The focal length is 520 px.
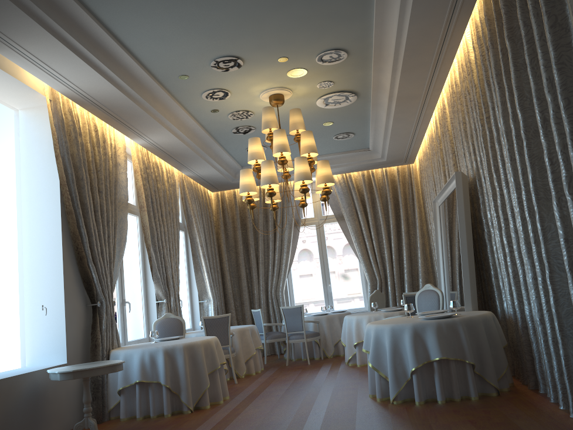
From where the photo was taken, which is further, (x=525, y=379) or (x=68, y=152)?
(x=68, y=152)

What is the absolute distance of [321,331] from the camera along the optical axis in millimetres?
10512

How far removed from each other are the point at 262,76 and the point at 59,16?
2.87m

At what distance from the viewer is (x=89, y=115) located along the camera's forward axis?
24.5 feet

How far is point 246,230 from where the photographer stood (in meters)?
12.9

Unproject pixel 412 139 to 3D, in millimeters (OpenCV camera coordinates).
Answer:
(2483, -1485, 10305)

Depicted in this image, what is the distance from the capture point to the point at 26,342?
6.33m

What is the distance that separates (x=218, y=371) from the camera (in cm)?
703

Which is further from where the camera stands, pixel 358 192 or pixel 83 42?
pixel 358 192

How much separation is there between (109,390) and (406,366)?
3668mm

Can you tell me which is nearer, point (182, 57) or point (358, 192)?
point (182, 57)

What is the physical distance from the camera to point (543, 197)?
4.57 metres

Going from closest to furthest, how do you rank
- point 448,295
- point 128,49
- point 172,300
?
point 128,49
point 448,295
point 172,300

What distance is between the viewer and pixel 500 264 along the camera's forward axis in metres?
6.23

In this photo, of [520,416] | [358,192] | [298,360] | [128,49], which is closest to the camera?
[520,416]

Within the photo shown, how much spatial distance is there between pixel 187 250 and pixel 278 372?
12.6 ft

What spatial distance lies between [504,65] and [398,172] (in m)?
7.30

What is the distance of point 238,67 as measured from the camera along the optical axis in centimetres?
685

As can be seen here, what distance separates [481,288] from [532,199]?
9.84 ft

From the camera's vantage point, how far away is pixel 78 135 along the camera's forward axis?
700cm

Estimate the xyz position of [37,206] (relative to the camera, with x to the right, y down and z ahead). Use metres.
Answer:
(-3.15, -0.11, 6.57)

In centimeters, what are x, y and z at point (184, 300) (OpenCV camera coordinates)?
(-226, 188, 1150)

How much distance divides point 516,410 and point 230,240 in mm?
8940
